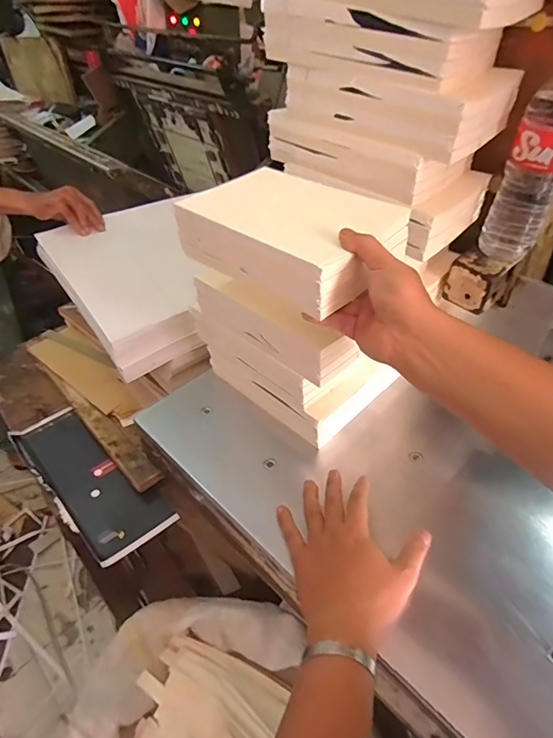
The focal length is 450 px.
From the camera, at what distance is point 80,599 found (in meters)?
1.243

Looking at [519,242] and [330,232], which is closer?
[330,232]

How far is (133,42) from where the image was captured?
4.490ft

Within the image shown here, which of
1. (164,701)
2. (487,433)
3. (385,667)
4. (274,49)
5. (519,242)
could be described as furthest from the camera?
(164,701)

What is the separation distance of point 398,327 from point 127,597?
0.789 m

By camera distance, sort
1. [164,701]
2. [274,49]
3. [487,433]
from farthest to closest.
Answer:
[164,701] → [274,49] → [487,433]

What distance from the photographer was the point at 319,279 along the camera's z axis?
40.0cm

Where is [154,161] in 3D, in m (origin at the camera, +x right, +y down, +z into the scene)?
(-0.470, -0.803, 1.718)

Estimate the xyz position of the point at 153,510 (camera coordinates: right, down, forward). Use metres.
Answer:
(-0.180, 0.207, 0.687)

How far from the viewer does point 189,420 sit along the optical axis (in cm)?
64.2

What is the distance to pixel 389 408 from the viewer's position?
653 millimetres

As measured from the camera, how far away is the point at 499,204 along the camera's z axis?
21.09 inches

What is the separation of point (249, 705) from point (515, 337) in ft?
2.048

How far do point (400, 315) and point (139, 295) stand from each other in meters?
0.530

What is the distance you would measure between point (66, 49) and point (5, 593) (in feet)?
5.741

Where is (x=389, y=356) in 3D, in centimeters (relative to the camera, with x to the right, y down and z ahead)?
(9.8, -1.1, 38.9)

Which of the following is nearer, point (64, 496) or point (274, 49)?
point (274, 49)

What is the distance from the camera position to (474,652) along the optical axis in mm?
639

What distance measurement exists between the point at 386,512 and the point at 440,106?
25.11 inches

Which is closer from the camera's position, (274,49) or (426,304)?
(426,304)

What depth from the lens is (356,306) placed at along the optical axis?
442mm

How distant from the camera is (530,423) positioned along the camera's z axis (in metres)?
0.321

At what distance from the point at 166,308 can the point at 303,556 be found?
0.471m
